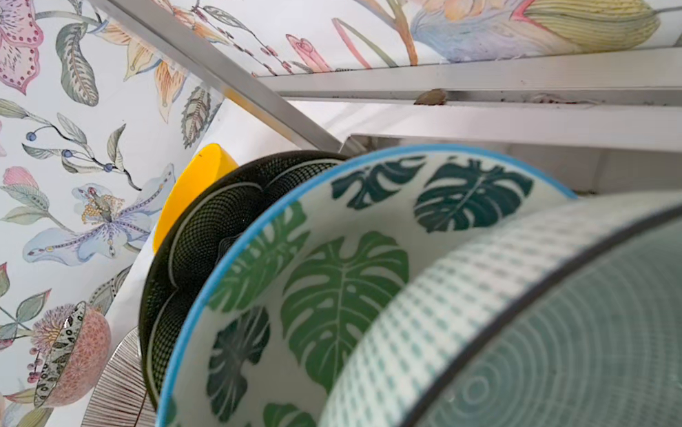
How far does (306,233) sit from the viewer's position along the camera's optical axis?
0.349ft

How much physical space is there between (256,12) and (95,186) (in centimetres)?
38.8

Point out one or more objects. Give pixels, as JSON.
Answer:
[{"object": "pale green bowl", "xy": [652, 397]}]

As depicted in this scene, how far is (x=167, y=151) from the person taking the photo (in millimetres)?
734

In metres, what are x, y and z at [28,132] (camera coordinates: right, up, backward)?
(-0.439, 0.105, -0.636)

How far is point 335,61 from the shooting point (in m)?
0.479

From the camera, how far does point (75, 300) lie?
0.710m

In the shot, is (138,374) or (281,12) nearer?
(138,374)

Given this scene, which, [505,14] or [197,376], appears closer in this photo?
[197,376]

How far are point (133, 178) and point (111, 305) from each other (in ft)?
0.608

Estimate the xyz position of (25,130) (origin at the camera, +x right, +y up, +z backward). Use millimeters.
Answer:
(-441, 107, -634)

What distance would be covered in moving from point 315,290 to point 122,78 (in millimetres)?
663

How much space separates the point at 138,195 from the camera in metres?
0.726

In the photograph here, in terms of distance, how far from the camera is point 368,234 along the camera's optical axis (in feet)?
0.438

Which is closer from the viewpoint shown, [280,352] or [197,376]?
[197,376]

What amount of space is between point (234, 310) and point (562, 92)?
233 mm

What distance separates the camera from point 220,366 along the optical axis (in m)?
0.104

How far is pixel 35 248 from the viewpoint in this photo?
2.193 feet
